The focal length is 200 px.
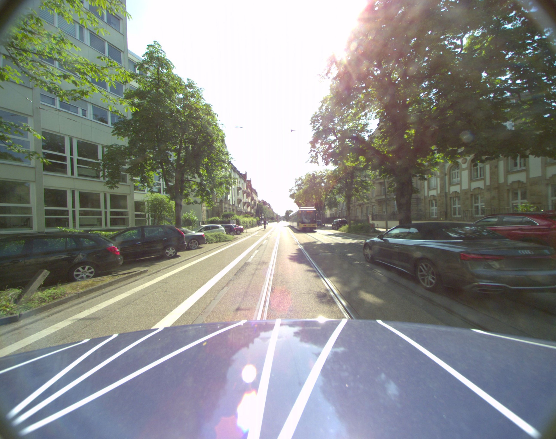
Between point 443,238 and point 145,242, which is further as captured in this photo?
point 145,242

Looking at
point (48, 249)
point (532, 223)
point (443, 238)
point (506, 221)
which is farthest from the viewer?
point (506, 221)

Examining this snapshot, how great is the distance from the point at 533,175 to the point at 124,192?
106 ft

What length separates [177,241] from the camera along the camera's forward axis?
30.3ft

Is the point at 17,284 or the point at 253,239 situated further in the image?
the point at 253,239

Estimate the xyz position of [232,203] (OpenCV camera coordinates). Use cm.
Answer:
(-1212, -461, 5092)

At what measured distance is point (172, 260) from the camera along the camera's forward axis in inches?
360

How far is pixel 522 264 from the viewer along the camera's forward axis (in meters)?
2.83

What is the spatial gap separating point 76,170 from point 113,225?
4.68m

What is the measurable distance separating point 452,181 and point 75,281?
30801 mm

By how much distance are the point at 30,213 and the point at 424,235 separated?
1899cm

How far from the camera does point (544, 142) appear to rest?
7530mm

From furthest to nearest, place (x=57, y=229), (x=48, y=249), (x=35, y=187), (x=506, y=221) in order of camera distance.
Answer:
(x=57, y=229), (x=35, y=187), (x=506, y=221), (x=48, y=249)

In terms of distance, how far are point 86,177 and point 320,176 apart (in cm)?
3627

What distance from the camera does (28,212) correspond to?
1184cm

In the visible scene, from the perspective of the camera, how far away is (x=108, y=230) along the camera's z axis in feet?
50.6

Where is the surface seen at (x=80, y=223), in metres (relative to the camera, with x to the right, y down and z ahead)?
(-14.50, 0.16, 14.29)

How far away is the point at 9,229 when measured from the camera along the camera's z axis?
505 inches

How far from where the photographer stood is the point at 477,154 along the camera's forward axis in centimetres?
853

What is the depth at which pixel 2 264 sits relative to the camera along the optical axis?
15.4 ft

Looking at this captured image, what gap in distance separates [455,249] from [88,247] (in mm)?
9292

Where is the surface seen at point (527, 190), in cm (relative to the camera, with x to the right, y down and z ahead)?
(1916, -238, 1506)

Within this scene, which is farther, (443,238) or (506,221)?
(506,221)
